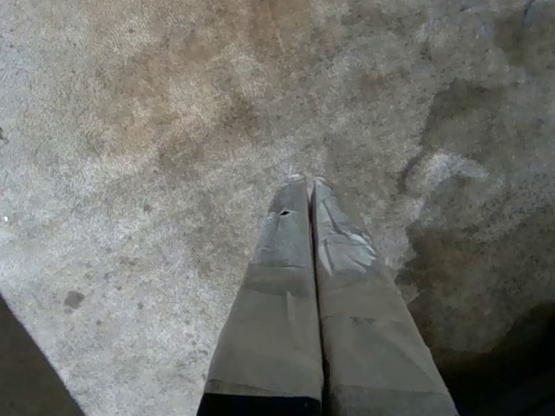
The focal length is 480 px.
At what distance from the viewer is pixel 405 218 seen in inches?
19.35

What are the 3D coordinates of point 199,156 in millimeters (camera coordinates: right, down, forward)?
(-79, -51, 478)

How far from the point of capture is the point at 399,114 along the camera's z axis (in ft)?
1.537

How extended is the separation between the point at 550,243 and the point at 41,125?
20.89 inches

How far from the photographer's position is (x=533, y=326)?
1.700 ft

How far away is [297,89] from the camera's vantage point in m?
0.464

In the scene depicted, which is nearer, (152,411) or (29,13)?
(29,13)

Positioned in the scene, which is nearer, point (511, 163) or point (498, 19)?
point (498, 19)

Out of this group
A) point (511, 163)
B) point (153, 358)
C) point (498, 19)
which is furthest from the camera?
point (153, 358)

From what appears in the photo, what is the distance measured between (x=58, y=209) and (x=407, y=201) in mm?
360

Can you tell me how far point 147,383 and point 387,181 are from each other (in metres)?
0.346

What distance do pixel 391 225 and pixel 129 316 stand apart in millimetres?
297

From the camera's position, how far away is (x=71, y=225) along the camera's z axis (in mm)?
496

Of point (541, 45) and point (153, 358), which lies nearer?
point (541, 45)

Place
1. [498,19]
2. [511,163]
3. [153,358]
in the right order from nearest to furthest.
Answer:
[498,19]
[511,163]
[153,358]

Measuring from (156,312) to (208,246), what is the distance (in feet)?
0.315

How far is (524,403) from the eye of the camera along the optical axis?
13.47 inches

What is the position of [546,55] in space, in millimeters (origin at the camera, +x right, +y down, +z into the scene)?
(251, -142, 456)

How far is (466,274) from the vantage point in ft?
1.657

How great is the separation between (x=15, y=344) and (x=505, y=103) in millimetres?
576

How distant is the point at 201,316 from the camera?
51.7 cm

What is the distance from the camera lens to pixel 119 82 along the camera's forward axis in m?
0.463

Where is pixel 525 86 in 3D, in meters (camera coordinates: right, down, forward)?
(0.235, -0.115, 0.463)
